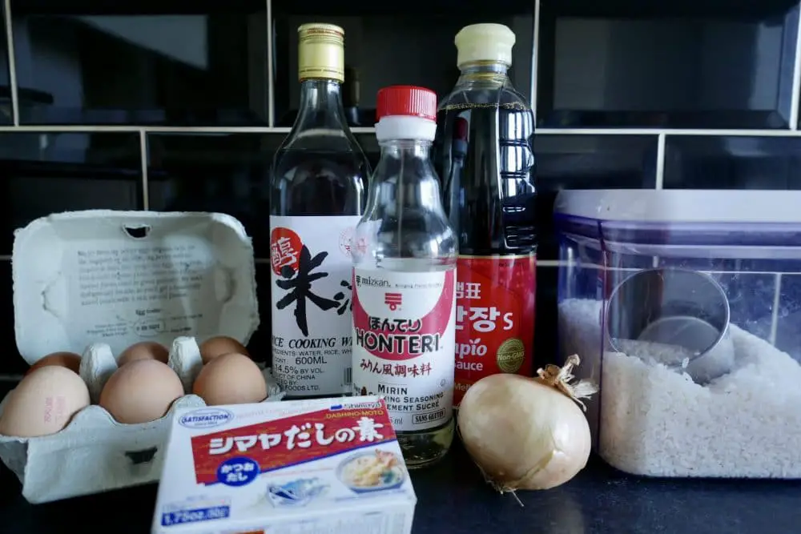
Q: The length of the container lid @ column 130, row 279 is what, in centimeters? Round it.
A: 17 cm
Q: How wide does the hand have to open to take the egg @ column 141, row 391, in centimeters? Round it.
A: 5 cm
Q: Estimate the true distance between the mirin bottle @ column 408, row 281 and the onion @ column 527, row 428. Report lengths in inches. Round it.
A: 4 in
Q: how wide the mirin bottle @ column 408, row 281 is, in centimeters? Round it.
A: 6 cm
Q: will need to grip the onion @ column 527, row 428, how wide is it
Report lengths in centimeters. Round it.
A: 8 cm
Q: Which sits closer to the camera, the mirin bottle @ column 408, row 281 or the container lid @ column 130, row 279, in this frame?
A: The mirin bottle
